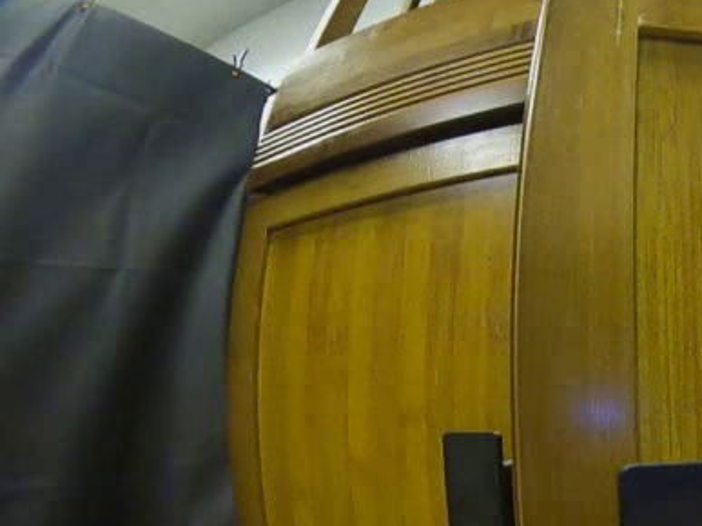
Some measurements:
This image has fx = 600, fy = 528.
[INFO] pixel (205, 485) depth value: 1064 millimeters
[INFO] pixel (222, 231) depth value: 1335 millimeters
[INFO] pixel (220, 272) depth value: 1292 millimeters
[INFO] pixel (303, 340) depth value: 411 millimeters
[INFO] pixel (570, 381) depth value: 164 millimeters
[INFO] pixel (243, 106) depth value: 1521 millimeters
